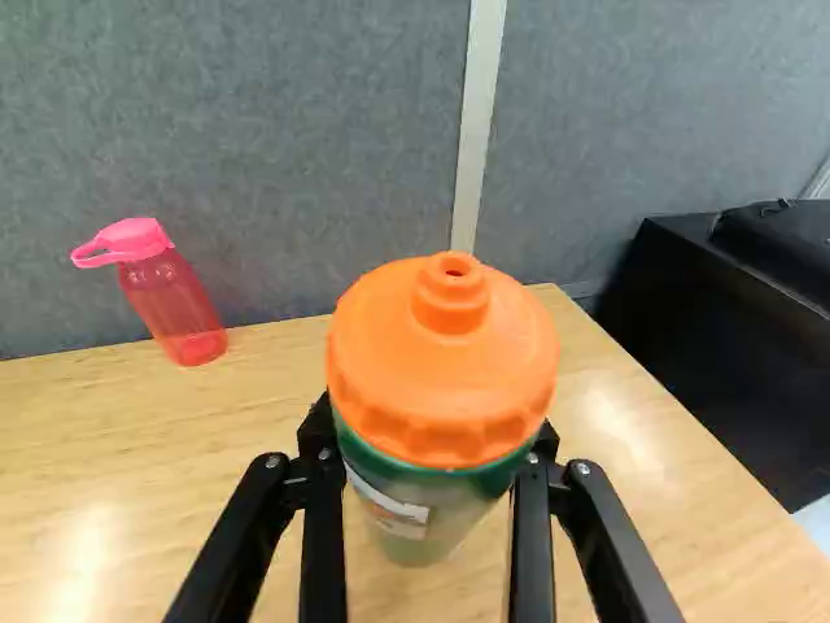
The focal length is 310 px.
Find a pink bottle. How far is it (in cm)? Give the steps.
Position in the image: (160, 282)
Endpoints: (137, 312), (186, 262)
Size in pixels = √((186 − 137)² + (312 − 262)²) = 70 px
True size ≈ 7.3 cm
Distance = focal length × true size ÷ size in pixels = 310 × 7.3 ÷ 70 = 32.3 cm
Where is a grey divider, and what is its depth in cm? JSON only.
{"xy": [283, 133], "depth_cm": 34.5}
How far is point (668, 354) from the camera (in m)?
0.562
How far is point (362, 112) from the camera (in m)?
0.354
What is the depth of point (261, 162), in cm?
35.7
